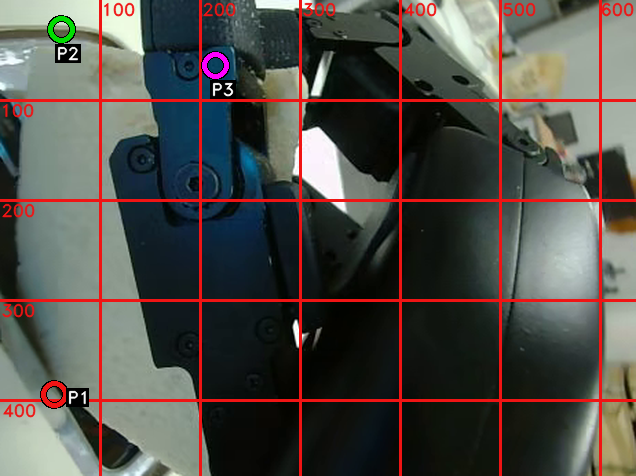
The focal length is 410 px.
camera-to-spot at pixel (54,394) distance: 12.6 cm
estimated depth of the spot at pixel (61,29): 14.9 cm
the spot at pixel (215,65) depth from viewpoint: 6.6 cm
